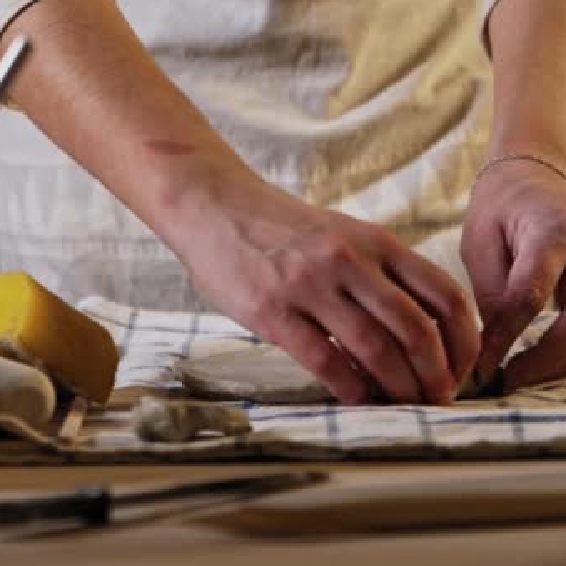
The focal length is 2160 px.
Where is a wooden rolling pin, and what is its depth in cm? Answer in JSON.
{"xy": [10, 389], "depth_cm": 102.9}
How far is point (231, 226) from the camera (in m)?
1.093
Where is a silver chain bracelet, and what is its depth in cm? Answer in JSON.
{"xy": [536, 161], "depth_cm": 129.8}
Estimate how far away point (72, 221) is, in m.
1.603
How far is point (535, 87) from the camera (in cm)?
135.6
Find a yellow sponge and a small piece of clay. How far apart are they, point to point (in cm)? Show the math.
Yellow sponge: at (42, 334), depth ≈ 111.8 cm
Small piece of clay: at (252, 378), depth ≈ 114.6 cm
Difference across the image ≈ 11.3 cm
Depth difference = 114.6 − 111.8 = 2.8 cm
Total distance = √(difference across the image² + depth difference²) = √(11.3² + 2.8²) = 11.6 cm
